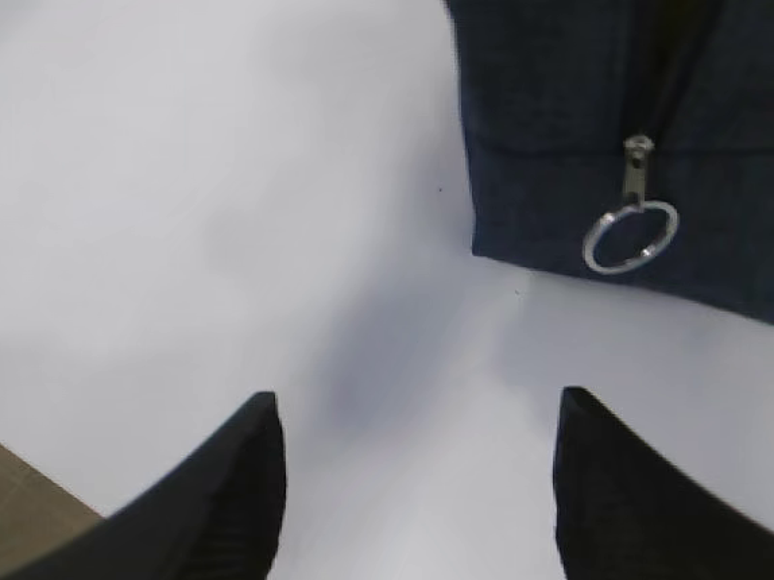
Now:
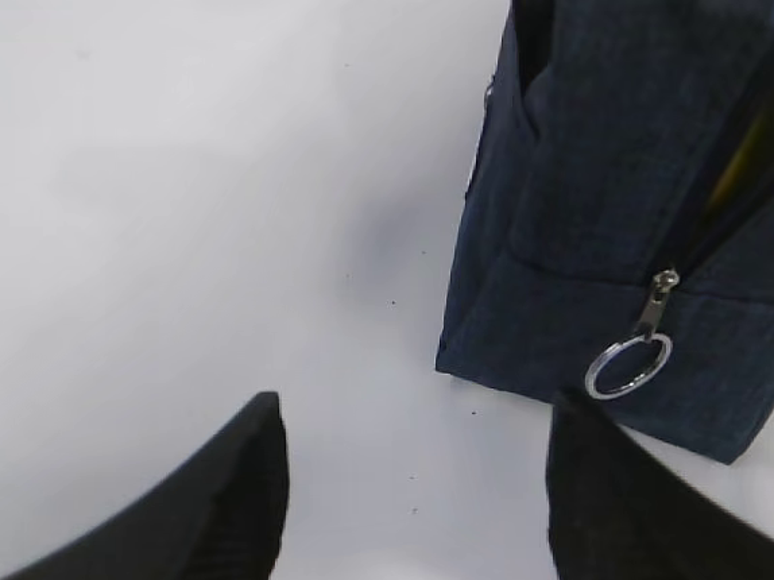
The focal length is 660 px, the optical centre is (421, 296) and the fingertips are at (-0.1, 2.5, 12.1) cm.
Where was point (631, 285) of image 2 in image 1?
[604, 154]
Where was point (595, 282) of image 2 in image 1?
[564, 159]
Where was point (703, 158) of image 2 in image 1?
[629, 10]
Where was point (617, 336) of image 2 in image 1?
[606, 206]
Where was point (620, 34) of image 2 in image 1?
out of view
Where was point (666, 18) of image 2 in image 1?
out of view
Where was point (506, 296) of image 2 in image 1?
[487, 185]
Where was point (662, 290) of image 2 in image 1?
[637, 157]
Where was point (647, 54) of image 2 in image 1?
out of view
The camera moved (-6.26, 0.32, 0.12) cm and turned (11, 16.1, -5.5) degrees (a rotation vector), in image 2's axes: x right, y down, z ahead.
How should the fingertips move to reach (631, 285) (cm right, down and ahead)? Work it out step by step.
Match in image 1: (604, 154)
Lens distortion: small
Without the rotation = (604, 154) rotated by (-11, -16.1, 5.5) degrees = (418, 295)
Shift in x = 418 - 631 = -213 px
Pixels from centre = 418 - 421 = -3 px
Depth = (focal length * move right - pixels from centre * move ahead) / shift = (660 * (-6.26) - (-3) * 0.12) / (-213) = (-4131.6 - (-0.36)) / (-213) = -4131.24 / (-213) = 19.4 cm
Right of the camera = (x - centre x) * depth / focal length = (631 - 421) * 19.4 / 660 = 6.2 cm
Down from the camera = (y - centre y) * depth / focal length = (285 - 296) * 19.4 / 660 = -0.3 cm
Offset = (right, down, depth) - fingertips = (6.2, -0.3, 19.4) - (-0.1, 2.5, 12.1) = (6.3, -2.8, 7.3) cm
Between the fingers? no
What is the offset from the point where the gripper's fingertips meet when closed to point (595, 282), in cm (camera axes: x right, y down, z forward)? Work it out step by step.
Match in image 1: (564, 159)
Lens distortion: small
Without the rotation = (564, 159) rotated by (-11, -16.1, 5.5) degrees = (381, 295)
Shift in x = 381 - 595 = -214 px
Pixels from centre = 381 - 421 = -40 px
Depth = (focal length * move right - pixels from centre * move ahead) / shift = (660 * (-6.26) - (-40) * 0.12) / (-214) = (-4131.6 - (-4.8)) / (-214) = -4126.8 / (-214) = 19.3 cm
Right of the camera = (x - centre x) * depth / focal length = (595 - 421) * 19.3 / 660 = 5.1 cm
Down from the camera = (y - centre y) * depth / focal length = (282 - 296) * 19.3 / 660 = -0.4 cm
Offset = (right, down, depth) - fingertips = (5.1, -0.4, 19.3) - (-0.1, 2.5, 12.1) = (5.2, -2.9, 7.2) cm
Between the fingers? no
